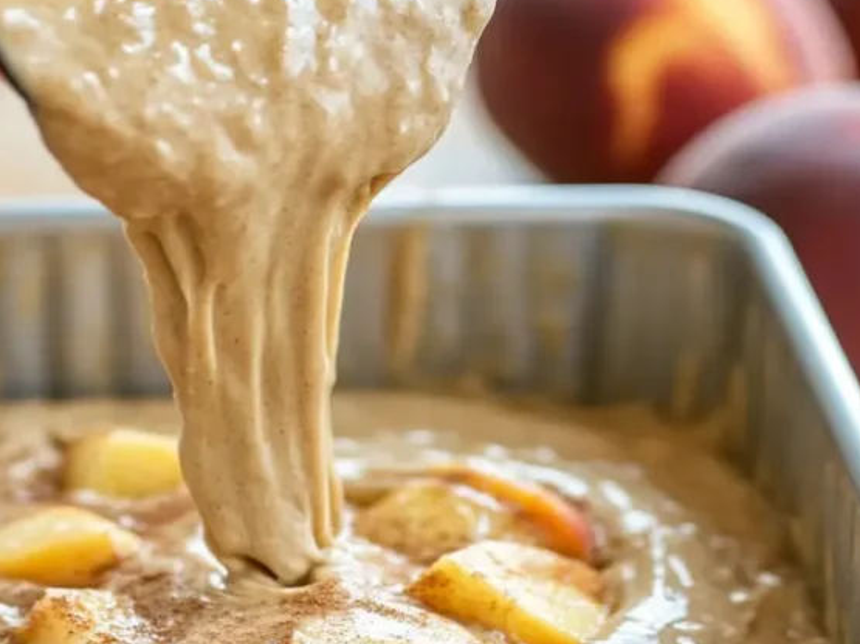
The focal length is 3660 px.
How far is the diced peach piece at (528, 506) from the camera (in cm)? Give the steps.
Endpoints: (441, 465), (589, 560)
Physical span ≈ 2.3 cm
Span in the image = sqrt((589 - 441)^2 + (560 - 465)^2) = 176 px
Depth = focal length * physical span / span in the image = 3660 * 2.3 / 176 = 47.8 cm
